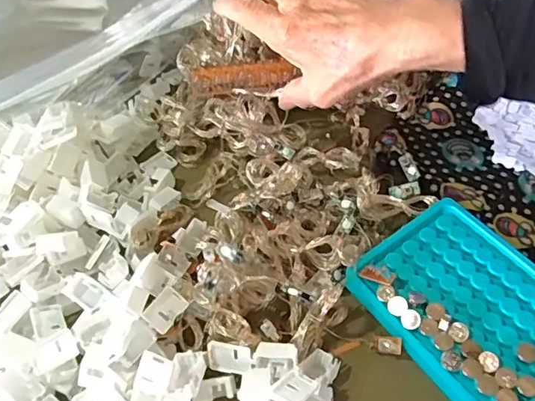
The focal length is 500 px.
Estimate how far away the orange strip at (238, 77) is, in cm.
42.7
